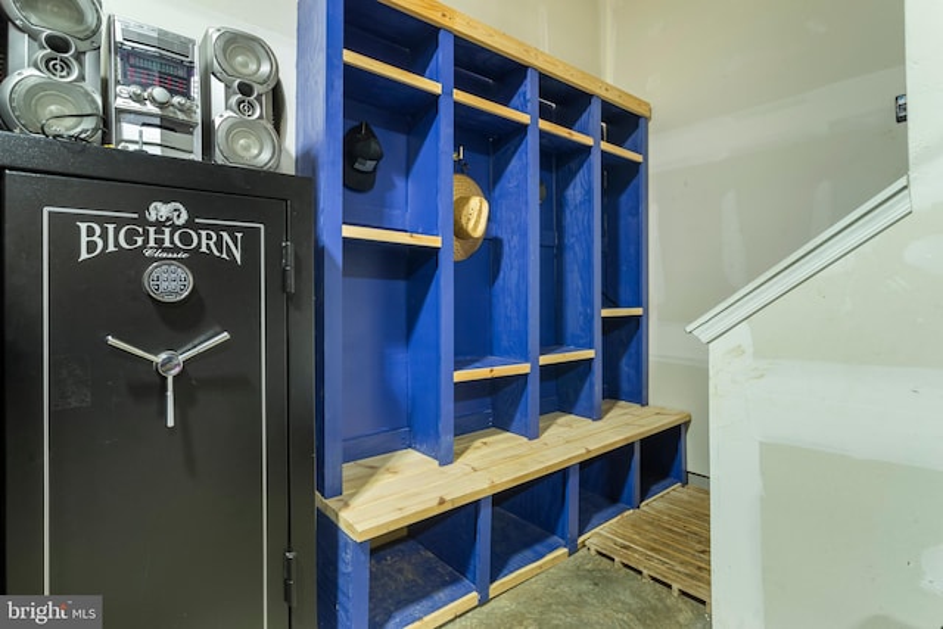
how far away is the point at 553,286 from the camera in this shot
Measure in feet. Number only.
8.3
how far away is the tan straw hat from the camera in this shot
Measure in feet. Number only.
6.5
how far away is the point at 61,392 from the camera in this shot
Measure in feet. Number only.
3.6
how far away is the point at 612,208 from the camera in this shot
Measure in feet. Number only.
9.0
how far away is the point at 694,407 from the camera in this shot
Measure in feet. Number only.
8.2
What distance separates the point at 612,208 from the tan straw hat seen at 467,215 (feet)? Number only.
3.5
Not the pixel distance, the real one: how far is the point at 61,392 from the point at 694,407 (feet)? Number only.
7.7
